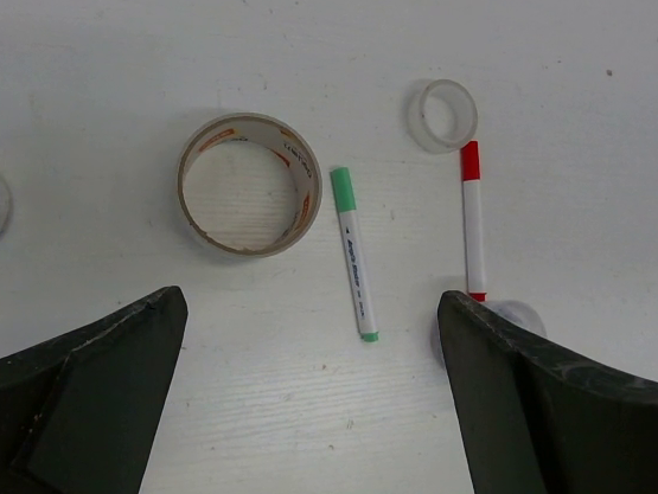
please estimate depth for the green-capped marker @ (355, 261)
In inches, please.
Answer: 12.8 inches
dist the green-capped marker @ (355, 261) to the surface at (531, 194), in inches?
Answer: 6.6 inches
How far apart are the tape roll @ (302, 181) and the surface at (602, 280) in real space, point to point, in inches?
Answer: 11.0 inches
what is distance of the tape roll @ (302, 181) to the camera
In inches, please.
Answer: 11.8 inches
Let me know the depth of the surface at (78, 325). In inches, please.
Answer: 10.9 inches
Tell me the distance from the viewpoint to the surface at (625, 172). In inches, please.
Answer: 16.2 inches
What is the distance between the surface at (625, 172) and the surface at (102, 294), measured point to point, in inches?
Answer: 17.1 inches
